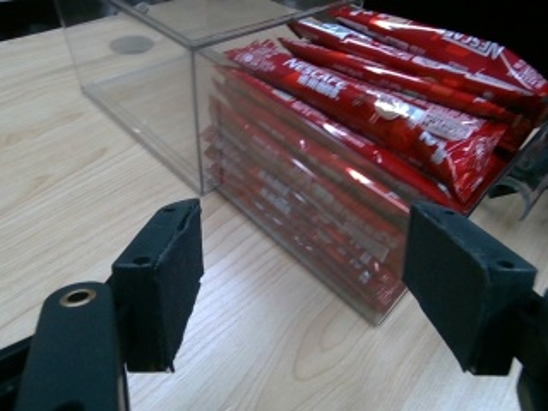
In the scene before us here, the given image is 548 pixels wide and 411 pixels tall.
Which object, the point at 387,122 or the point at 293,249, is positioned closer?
the point at 387,122

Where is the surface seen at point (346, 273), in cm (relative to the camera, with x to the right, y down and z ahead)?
(4.0, 3.7, 20.6)

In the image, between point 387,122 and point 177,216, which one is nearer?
point 177,216

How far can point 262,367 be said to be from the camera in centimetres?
18.9

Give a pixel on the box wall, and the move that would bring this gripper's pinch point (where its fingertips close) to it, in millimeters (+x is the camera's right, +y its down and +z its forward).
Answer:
(161, 103), offset (-80, -73, 125)

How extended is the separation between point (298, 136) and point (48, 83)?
0.290 meters

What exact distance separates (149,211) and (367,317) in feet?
0.510

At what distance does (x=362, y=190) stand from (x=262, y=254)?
0.090 metres

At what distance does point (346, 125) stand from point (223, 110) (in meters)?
0.077

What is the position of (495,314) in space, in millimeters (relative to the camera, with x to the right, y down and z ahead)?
(42, 21, 70)

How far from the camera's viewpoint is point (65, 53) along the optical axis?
38.9 centimetres

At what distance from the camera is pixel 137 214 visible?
0.250m

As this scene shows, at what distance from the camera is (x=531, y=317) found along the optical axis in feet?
0.224

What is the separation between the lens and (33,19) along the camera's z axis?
1.616 meters

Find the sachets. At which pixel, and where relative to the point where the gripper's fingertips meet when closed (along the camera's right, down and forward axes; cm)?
(382,110), offset (4.0, -5.0, 5.1)

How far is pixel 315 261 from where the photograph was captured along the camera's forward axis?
22.1 cm

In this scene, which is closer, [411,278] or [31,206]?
[411,278]

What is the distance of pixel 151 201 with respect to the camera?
25.9cm

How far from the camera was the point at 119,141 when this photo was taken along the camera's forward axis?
11.80 inches
